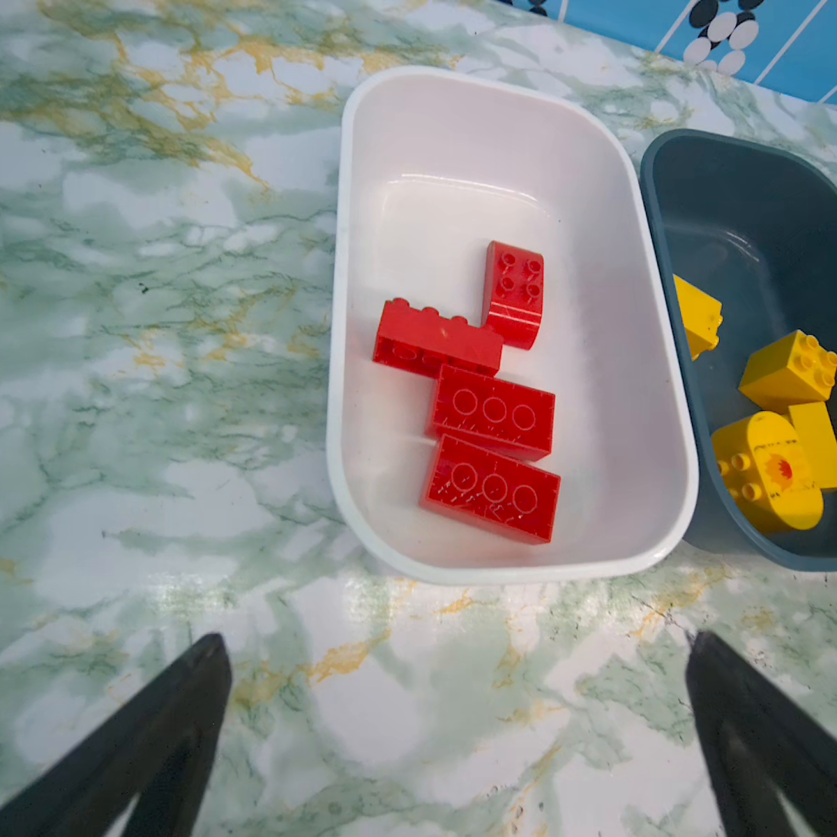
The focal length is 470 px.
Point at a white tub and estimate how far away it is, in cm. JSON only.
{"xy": [471, 161], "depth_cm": 29.9}
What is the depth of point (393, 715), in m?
0.208
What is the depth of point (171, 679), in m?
0.078
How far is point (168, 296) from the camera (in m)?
0.243
